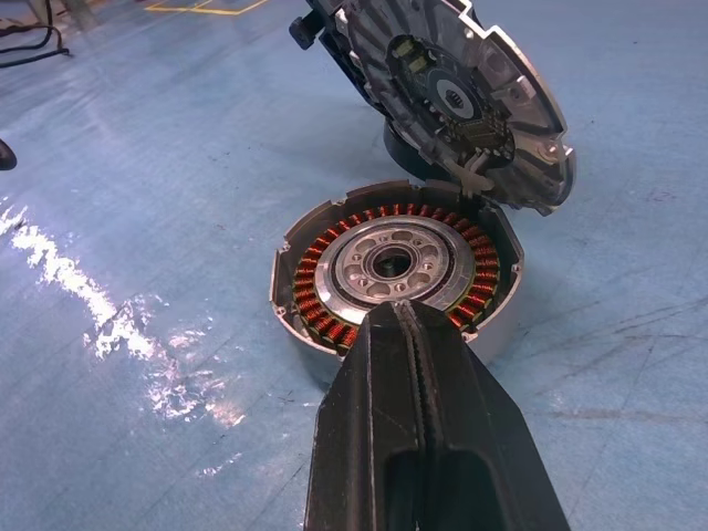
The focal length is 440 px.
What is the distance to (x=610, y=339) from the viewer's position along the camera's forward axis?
15.6cm

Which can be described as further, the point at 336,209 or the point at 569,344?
the point at 336,209

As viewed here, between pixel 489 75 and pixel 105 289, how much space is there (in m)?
0.217

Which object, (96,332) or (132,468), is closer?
(132,468)

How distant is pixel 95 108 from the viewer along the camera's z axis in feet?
1.445

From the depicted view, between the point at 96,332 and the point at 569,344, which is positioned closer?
the point at 569,344

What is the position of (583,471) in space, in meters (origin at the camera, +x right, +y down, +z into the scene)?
(0.070, 0.061, 0.129)

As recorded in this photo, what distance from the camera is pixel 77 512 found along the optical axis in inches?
5.98

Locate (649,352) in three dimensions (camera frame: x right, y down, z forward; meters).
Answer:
(0.104, 0.030, 0.150)

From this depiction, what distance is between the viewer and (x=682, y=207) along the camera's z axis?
19.1cm

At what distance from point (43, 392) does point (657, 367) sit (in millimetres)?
245

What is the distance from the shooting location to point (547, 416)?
0.142m

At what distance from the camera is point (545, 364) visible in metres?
0.155

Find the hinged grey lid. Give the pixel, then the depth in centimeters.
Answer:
(465, 93), 13.4 centimeters

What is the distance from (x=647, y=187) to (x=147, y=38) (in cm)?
63.3

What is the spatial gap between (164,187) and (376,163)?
148mm

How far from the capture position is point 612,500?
0.123 metres

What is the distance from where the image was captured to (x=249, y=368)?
0.591ft
